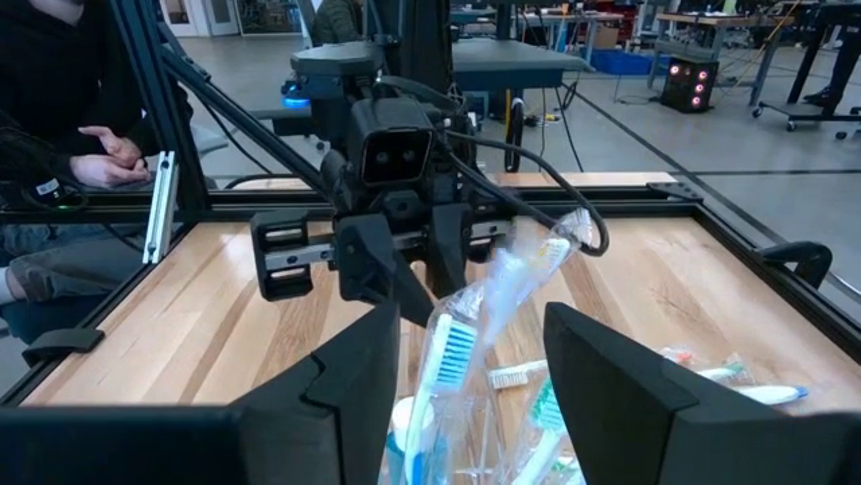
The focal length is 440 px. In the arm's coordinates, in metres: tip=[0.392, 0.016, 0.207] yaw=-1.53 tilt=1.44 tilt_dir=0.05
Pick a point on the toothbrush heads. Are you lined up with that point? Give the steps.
Toothbrush heads: pixel (451, 353)
Spot straight below the gripper: below the picture
Gap right in the picture ≈ -0.003 m
Gap up in the picture ≈ 0.044 m
Picture right, in the arm's axes = (cos(yaw), sin(yaw)) = (cos(-1.53), sin(-1.53)) = (0.041, -0.999)
Picture up, in the arm's axes = (-sin(yaw), cos(yaw)) = (0.999, 0.041)
Move = gap right × picture right + gap up × picture up = -0.003 × (0.041, -0.999) + 0.044 × (0.999, 0.041) = (0.044, 0.005) m
New position = tip + move = (0.392, 0.016) + (0.044, 0.005) = (0.436, 0.021) m
Length of the move = √(0.044² + 0.005²) = 0.044 m
Lined up (within 0.02 m)? 0.044 ≥ 0.02, so no
